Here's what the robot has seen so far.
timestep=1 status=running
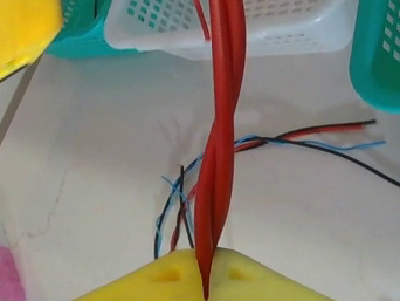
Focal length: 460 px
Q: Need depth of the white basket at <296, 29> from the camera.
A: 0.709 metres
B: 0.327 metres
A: B
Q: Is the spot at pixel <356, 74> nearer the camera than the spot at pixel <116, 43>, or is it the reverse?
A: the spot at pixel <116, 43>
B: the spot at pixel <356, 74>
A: B
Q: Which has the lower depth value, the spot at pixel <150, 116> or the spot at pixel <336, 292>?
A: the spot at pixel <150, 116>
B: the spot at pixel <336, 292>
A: B
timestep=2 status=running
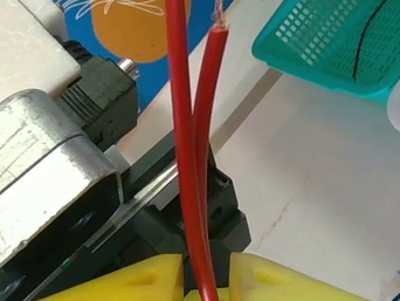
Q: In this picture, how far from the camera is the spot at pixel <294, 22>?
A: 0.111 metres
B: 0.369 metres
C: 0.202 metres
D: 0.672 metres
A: D
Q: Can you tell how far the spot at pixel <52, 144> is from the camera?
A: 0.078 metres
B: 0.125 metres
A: A
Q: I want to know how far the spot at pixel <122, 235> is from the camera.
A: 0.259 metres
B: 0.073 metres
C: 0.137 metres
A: C
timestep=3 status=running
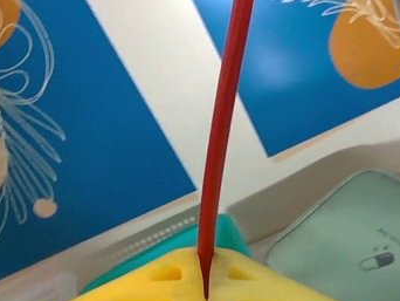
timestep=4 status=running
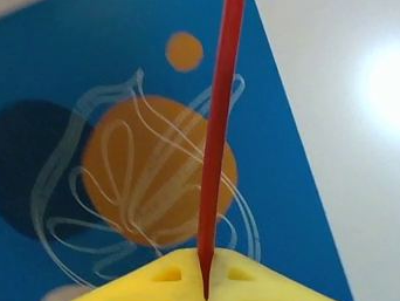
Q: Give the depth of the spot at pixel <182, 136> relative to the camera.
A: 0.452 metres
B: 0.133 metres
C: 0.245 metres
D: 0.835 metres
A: A
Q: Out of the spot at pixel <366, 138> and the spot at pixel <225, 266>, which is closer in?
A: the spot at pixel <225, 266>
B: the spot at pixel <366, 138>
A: A
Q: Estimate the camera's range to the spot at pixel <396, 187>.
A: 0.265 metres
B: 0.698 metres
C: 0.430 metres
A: C
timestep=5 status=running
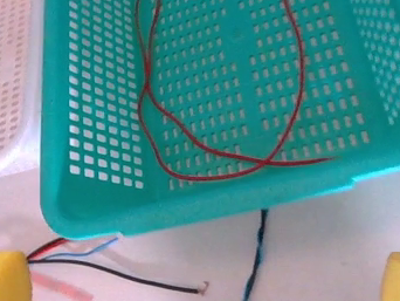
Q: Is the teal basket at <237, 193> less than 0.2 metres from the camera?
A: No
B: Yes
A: A
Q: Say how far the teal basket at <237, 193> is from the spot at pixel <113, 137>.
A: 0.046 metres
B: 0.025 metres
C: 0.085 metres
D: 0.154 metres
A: D
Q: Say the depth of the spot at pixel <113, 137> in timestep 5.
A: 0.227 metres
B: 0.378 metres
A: B
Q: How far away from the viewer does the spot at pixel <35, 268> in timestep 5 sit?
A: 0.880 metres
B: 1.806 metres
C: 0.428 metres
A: C
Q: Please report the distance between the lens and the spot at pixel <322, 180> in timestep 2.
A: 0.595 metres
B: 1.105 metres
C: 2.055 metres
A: A
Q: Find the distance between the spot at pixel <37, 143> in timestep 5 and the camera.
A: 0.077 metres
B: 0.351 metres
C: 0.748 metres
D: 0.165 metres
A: B
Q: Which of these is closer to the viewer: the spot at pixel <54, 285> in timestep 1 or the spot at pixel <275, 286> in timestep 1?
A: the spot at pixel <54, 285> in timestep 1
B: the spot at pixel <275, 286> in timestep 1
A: B
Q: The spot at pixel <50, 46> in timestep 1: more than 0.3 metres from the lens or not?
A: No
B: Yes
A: B
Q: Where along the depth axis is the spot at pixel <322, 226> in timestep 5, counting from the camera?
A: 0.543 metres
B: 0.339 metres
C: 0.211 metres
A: B
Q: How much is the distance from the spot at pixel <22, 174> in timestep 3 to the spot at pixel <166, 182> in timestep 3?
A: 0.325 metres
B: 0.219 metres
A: B
